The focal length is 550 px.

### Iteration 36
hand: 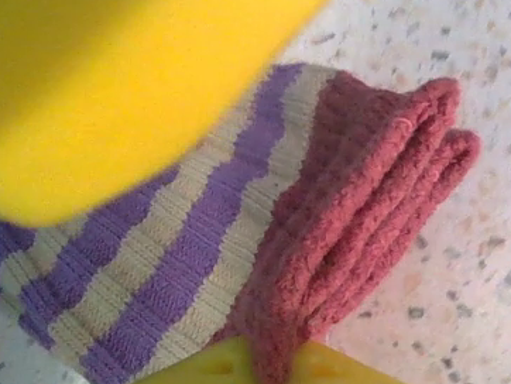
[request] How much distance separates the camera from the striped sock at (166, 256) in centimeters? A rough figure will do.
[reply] 12 cm

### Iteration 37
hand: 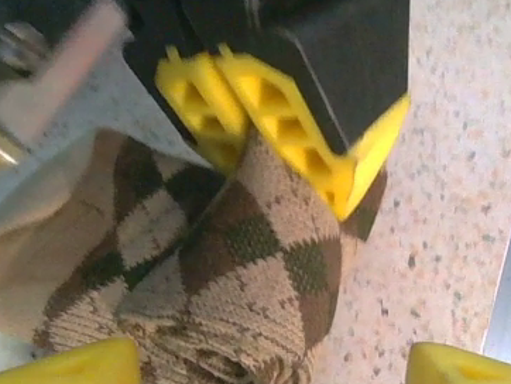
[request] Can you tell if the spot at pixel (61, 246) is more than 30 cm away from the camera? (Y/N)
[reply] N
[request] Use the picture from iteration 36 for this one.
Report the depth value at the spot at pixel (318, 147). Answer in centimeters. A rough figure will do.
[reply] 11 cm
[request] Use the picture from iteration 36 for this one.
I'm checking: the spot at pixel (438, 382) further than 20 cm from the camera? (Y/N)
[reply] N

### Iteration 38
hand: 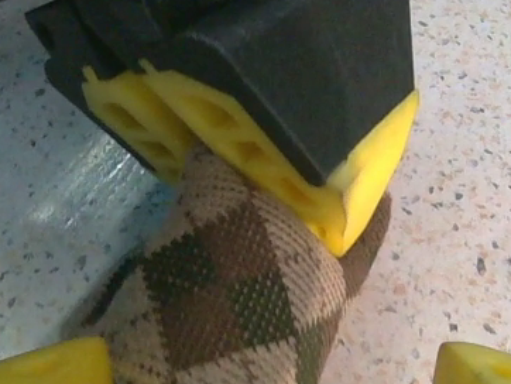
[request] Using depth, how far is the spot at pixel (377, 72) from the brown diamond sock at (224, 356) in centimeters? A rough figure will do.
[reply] 6 cm
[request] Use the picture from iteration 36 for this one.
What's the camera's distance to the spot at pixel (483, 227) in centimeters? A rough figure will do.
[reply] 12 cm
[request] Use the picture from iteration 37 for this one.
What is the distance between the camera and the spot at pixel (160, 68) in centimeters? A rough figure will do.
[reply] 14 cm

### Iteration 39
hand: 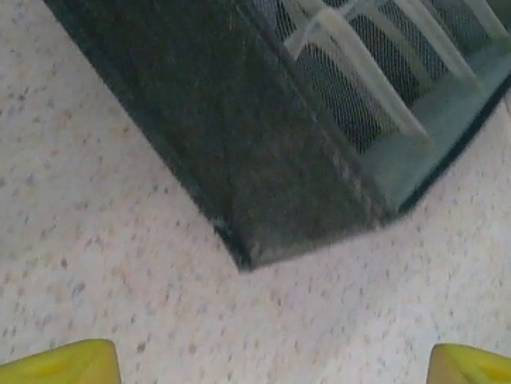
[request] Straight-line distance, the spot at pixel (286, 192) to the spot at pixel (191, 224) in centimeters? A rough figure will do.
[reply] 7 cm
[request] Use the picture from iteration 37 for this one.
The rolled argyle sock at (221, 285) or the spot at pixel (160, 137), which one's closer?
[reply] The rolled argyle sock at (221, 285)
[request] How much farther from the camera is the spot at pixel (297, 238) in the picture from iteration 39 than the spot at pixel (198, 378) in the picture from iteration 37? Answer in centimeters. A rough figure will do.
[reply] 9 cm
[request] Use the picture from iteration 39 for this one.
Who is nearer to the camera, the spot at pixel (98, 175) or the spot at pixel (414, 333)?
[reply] The spot at pixel (98, 175)
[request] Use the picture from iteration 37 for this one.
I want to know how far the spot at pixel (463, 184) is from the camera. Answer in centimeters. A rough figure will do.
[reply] 22 cm
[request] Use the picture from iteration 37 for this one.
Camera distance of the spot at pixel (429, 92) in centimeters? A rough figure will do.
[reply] 25 cm
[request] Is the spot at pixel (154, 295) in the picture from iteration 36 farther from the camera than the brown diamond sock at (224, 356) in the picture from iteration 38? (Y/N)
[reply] Y
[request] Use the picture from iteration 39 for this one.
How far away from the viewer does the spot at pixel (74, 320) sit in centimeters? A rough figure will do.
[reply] 23 cm
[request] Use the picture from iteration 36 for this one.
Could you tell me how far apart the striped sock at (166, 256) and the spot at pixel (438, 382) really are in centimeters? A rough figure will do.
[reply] 6 cm
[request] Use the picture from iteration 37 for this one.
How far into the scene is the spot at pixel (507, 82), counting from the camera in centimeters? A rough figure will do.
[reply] 26 cm
